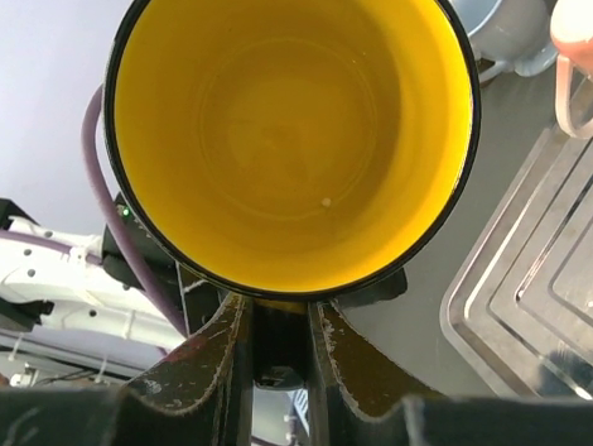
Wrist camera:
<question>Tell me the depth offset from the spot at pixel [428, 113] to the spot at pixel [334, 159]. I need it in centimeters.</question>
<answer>2.3</answer>
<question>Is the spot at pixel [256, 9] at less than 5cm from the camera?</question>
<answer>no</answer>
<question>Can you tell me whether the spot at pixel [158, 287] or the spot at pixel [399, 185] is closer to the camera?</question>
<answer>spot at pixel [399, 185]</answer>
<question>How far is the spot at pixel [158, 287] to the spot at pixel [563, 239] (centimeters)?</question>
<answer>31.5</answer>
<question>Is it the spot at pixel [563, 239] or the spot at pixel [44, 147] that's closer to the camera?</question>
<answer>spot at pixel [563, 239]</answer>
